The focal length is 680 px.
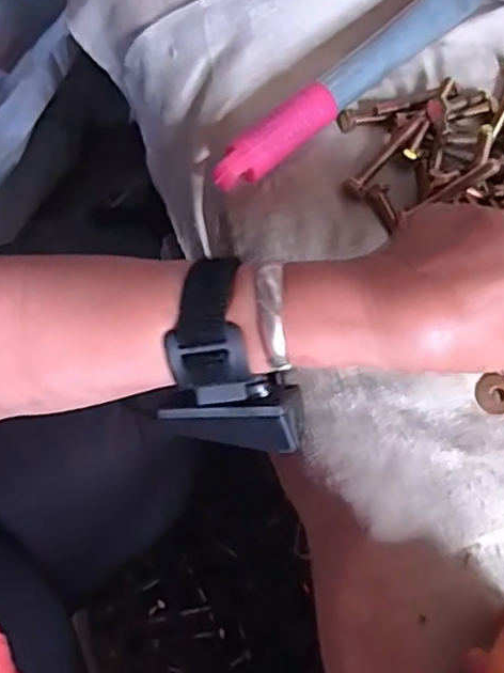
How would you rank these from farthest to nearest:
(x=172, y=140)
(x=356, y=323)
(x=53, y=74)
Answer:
(x=53, y=74)
(x=172, y=140)
(x=356, y=323)

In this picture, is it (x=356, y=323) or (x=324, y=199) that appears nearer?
(x=356, y=323)

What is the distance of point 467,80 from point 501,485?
264 millimetres

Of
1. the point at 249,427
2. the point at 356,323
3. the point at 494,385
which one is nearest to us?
the point at 356,323

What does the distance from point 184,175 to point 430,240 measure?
7.36 inches

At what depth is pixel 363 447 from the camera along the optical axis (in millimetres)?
363

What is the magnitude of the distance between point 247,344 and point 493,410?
15.8 centimetres

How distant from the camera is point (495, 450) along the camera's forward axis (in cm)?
36.4

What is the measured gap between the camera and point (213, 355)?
11.77 inches

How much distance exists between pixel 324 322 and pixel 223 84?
0.656 ft

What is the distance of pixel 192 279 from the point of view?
312 mm

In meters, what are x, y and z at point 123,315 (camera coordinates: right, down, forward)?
(-0.057, -0.010, 0.301)

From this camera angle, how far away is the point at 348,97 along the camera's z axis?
41.5 centimetres

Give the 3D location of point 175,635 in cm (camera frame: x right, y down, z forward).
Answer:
(-6.5, 25.1, 59.4)

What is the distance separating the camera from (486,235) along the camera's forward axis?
0.302m

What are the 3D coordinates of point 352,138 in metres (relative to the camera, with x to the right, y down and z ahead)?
(0.063, -0.124, 0.421)

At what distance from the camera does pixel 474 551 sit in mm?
352

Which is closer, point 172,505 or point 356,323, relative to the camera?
point 356,323

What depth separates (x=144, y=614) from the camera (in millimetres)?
612

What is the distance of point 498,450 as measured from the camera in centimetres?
36.5

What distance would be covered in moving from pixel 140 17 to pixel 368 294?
26.5 cm

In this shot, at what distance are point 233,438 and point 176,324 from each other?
0.239ft

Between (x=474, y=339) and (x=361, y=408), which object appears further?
(x=361, y=408)
